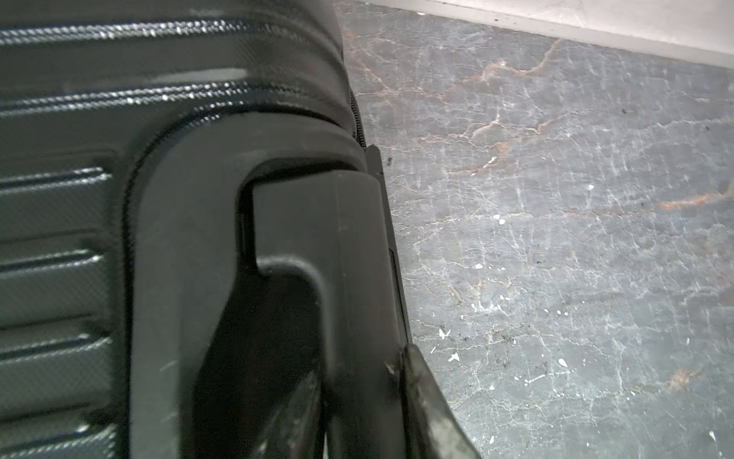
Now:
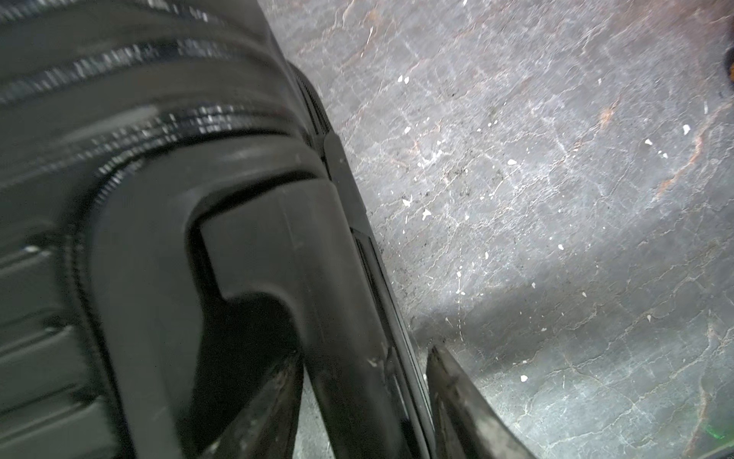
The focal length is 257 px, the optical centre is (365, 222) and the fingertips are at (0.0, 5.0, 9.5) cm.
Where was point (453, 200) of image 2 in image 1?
[487, 362]
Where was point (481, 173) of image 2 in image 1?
[528, 354]
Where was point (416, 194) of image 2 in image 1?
[455, 332]
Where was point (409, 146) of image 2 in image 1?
[472, 283]
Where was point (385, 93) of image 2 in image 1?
[476, 220]
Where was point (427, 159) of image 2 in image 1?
[483, 306]
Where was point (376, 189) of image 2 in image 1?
[420, 302]
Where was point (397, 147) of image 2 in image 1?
[461, 276]
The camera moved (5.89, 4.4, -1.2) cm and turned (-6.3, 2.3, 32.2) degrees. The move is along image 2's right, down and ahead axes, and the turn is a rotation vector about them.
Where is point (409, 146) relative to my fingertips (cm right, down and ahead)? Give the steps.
Match in image 1: (472, 283)
Lens distortion: small
Corrected for the turn = (472, 283) rotated by (6.3, -2.3, -32.2) degrees = (468, 193)
Disparity in x = 468 - 409 = 59 px
Pixels from centre = 468 - 365 = 103 px
Depth = (focal length × move right - pixels from centre × move ahead) / disparity = (257 × 5.89 - 103 × (-1.2)) / 59 = (1513.73 - (-123.6)) / 59 = 1637.33 / 59 = 27.8 cm
Right of the camera ≈ 4.7 cm
Down from the camera ≈ -7.7 cm
Offset = (right, down, depth) - fingertips = (4.7, -7.7, 27.8) - (0.0, 5.0, 9.5) = (4.7, -12.7, 18.3) cm
If I closed now, would that point be between the fingertips? no
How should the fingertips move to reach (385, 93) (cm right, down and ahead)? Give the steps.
Match in image 1: (476, 220)
Lens distortion: small
Corrected for the turn = (476, 220) rotated by (6.3, -2.3, -32.2) degrees = (441, 137)
Disparity in x = 441 - 385 = 56 px
Pixels from centre = 441 - 365 = 76 px
Depth = (focal length × move right - pixels from centre × move ahead) / disparity = (257 × 5.89 - 76 × (-1.2)) / 56 = (1513.73 - (-91.2)) / 56 = 1604.93 / 56 = 28.7 cm
Right of the camera ≈ 2.2 cm
Down from the camera ≈ -13.4 cm
Offset = (right, down, depth) - fingertips = (2.2, -13.4, 28.7) - (0.0, 5.0, 9.5) = (2.2, -18.4, 19.2) cm
If I closed now, would that point be between the fingertips? no
